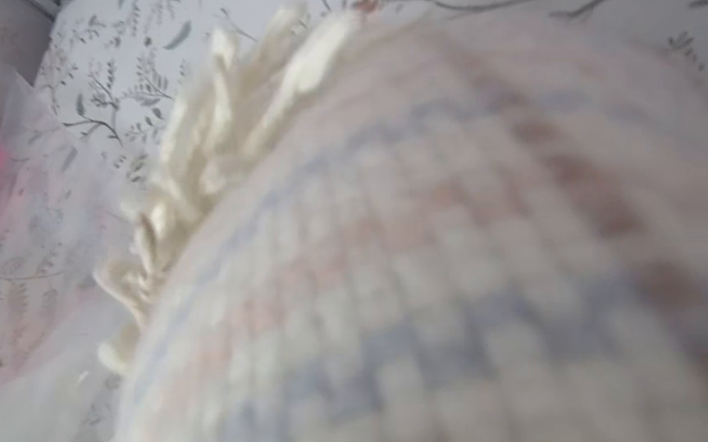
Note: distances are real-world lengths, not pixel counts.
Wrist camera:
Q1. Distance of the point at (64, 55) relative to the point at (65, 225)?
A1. 7.4 in.

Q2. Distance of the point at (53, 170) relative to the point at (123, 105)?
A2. 3.8 in.

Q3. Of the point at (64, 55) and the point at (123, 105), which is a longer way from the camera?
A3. The point at (64, 55).

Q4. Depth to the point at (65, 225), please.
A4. 16.3 in.

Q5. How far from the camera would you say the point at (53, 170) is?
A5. 17.9 in.

